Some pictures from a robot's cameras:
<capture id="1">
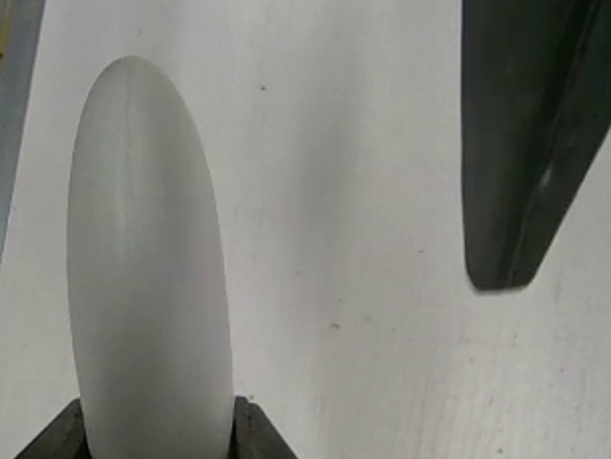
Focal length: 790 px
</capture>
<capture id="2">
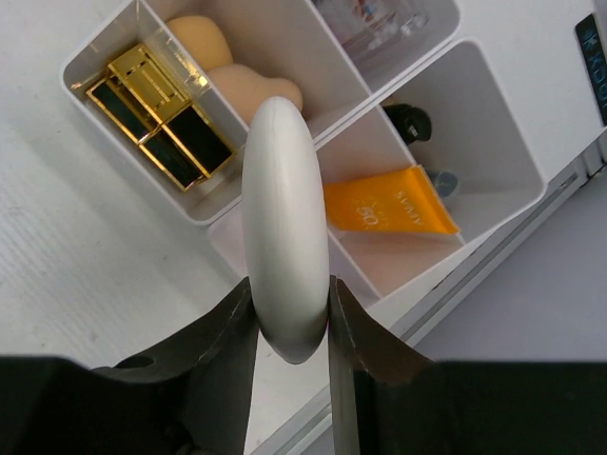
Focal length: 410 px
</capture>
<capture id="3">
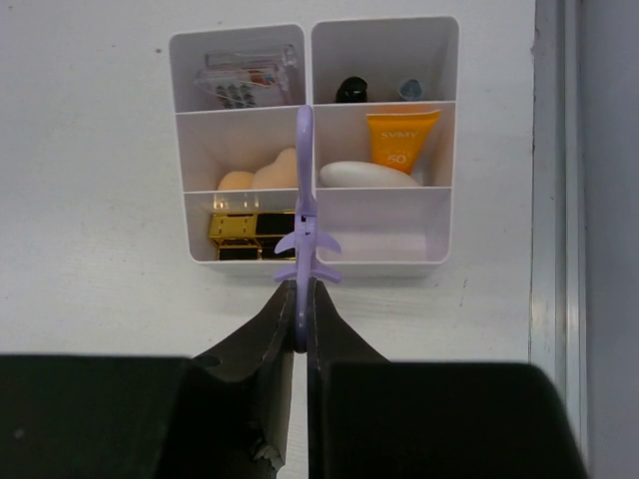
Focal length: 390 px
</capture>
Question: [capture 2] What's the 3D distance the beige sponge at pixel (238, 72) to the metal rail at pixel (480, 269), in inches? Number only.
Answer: 12.1

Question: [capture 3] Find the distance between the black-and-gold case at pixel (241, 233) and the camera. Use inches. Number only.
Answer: 12.3

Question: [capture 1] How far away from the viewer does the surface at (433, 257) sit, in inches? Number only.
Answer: 11.5

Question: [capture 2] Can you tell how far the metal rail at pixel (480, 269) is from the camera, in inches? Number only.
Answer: 16.1

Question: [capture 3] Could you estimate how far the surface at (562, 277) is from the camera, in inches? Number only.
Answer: 13.2

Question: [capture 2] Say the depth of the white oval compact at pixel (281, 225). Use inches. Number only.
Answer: 4.0

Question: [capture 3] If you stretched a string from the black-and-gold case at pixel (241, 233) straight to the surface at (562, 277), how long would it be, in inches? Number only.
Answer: 10.9

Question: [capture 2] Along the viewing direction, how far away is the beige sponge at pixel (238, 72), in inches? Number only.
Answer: 8.7

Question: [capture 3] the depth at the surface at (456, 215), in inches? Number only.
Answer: 13.7

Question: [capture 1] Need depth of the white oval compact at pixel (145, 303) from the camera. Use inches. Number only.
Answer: 3.9

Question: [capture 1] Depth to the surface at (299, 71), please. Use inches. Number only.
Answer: 12.3

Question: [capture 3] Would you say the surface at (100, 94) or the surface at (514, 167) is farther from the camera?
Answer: surface at (100, 94)

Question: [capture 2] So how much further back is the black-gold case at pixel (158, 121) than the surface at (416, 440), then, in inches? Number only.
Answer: 7.2

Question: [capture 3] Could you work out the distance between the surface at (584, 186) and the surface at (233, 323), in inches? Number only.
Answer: 13.7

